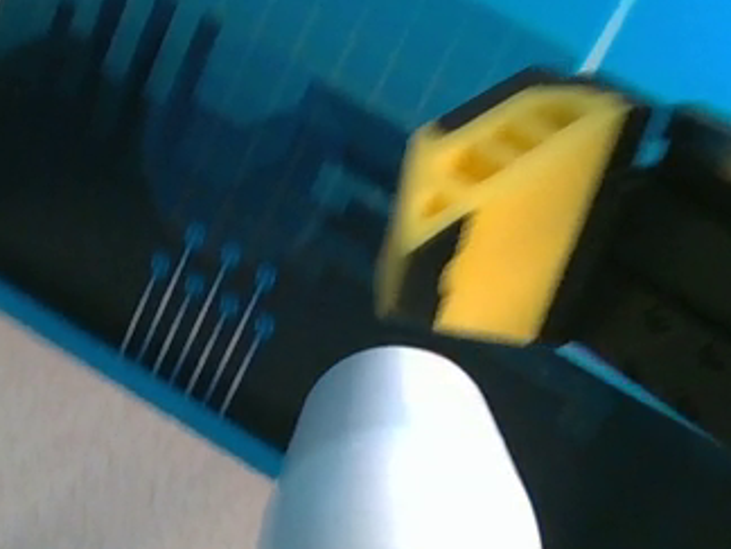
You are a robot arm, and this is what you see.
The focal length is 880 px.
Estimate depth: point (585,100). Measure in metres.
0.182

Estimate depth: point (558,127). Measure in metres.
0.180

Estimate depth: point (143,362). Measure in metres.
0.809

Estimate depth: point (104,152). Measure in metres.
0.791

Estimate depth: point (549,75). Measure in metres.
0.191

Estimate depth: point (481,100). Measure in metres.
0.185

